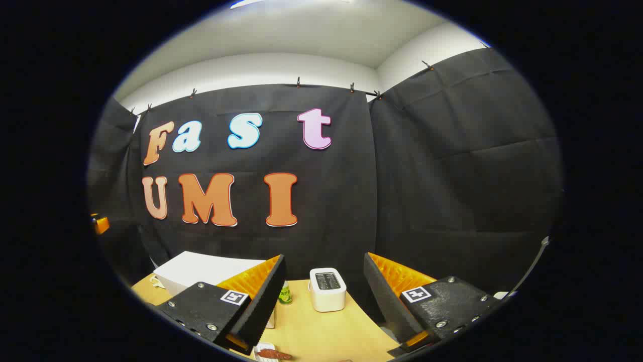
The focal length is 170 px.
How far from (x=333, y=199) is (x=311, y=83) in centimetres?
91.3

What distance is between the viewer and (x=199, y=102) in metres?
0.679

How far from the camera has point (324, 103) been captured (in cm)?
88.0

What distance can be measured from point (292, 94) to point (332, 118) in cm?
30.4

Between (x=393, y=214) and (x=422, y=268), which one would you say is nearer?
(x=422, y=268)

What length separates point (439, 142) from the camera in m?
0.587

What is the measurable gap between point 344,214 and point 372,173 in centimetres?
31.4

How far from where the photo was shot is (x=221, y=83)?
2.386 ft

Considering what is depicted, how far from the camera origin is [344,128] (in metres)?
0.910

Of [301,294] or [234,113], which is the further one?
[234,113]

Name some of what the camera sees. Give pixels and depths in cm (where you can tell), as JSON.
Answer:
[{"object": "toaster", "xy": [327, 289], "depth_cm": 48.9}, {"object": "oven", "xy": [201, 271], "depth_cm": 39.0}, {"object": "small white plate", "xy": [261, 346]}, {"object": "green-labelled bottle", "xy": [285, 294], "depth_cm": 50.6}]

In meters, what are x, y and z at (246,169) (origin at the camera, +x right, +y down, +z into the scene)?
(-0.382, -0.085, 0.742)

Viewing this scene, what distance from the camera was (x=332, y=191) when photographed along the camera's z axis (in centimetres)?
86.7

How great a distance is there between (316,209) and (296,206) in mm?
110

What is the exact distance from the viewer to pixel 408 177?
767mm

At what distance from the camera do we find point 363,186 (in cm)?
88.4

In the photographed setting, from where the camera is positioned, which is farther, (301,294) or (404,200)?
(404,200)

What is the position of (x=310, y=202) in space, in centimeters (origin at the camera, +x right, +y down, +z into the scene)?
(-6.3, 10.8, 83.3)
